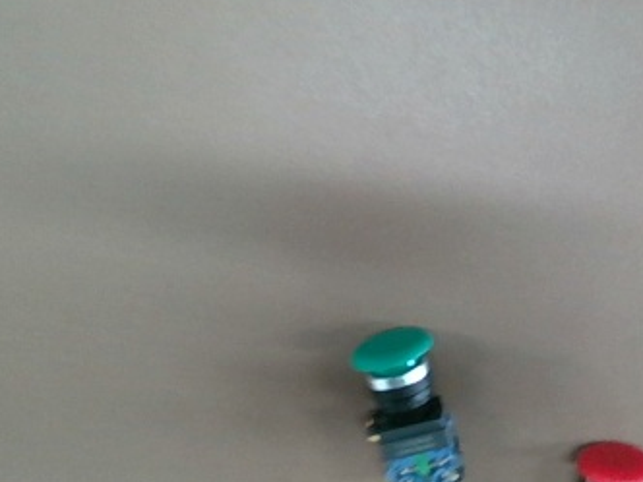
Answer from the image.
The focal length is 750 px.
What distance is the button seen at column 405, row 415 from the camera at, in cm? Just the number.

35

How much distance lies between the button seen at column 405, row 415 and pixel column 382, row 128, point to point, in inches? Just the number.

5

